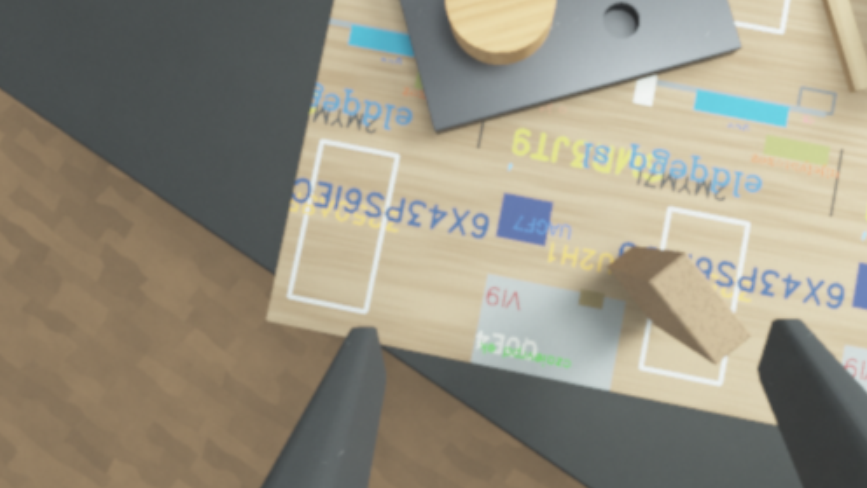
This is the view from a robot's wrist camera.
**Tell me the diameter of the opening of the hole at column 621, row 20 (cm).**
1.7 cm

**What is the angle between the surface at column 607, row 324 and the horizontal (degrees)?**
0°

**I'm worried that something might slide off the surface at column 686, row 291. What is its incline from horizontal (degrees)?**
0°

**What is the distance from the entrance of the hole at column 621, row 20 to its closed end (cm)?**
1.0 cm

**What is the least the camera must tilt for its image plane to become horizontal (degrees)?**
7°

